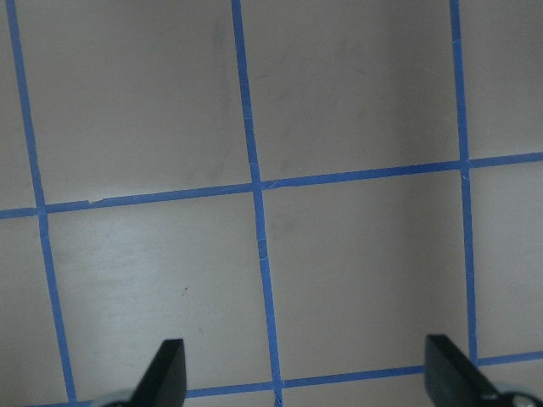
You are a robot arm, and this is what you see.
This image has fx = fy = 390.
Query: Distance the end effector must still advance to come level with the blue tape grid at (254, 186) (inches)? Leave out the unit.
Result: 11.6
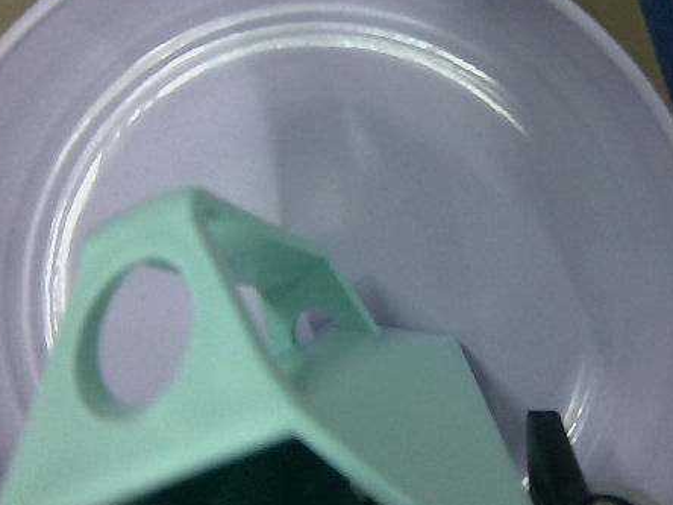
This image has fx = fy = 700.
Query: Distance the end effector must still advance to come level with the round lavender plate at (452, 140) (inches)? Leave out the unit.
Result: 1.3
